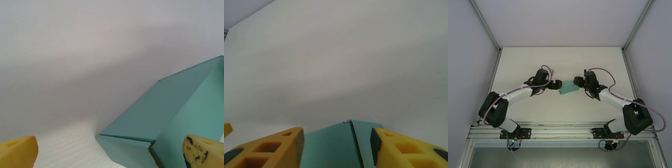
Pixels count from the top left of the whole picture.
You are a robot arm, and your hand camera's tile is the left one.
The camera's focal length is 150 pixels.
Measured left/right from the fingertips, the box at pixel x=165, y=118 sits 4.4cm to the right.
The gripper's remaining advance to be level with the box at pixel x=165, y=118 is 2.7cm.
